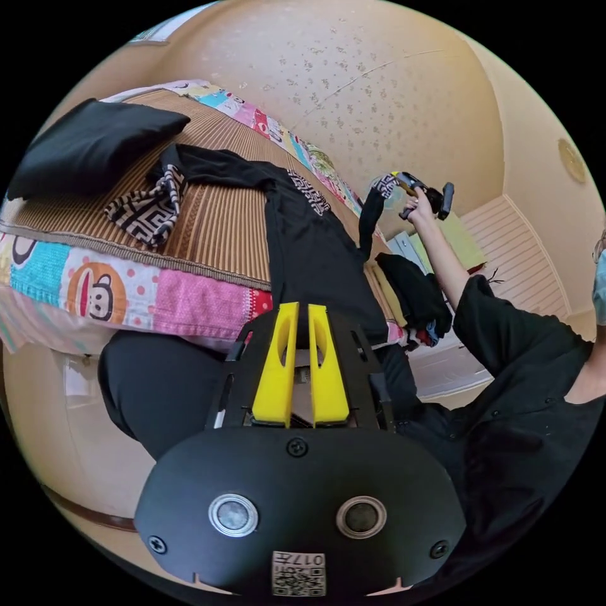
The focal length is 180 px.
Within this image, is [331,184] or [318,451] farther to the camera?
[331,184]

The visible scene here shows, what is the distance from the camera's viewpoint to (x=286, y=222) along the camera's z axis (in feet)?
1.31

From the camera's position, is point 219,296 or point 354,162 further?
point 354,162

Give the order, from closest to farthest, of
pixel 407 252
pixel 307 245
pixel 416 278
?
pixel 307 245, pixel 416 278, pixel 407 252

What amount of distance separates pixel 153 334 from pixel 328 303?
12.66 inches

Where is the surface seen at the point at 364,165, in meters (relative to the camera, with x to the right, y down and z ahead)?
(0.637, -1.575, 1.496)

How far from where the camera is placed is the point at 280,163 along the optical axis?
1.959ft

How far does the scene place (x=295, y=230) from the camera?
41.0 centimetres

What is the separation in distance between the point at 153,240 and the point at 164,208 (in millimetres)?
63

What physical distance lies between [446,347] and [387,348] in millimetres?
2131

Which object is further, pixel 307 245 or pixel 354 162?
pixel 354 162

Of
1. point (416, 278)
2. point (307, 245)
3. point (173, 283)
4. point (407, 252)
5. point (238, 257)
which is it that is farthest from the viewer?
point (407, 252)

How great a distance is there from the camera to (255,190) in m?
0.38

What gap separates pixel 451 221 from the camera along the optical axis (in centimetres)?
198.1

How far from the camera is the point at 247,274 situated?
267mm

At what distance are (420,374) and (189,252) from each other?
117.90 inches

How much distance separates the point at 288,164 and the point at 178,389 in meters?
0.91

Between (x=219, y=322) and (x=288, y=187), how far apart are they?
49.9cm

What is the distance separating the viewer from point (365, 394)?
0.224 ft

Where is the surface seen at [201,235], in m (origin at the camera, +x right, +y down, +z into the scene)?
(-0.156, -0.114, 0.227)

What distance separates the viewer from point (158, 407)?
13.2 centimetres

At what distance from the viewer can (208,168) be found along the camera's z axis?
26.9cm

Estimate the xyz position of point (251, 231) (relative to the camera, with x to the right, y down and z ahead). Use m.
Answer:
(-0.104, -0.151, 0.312)
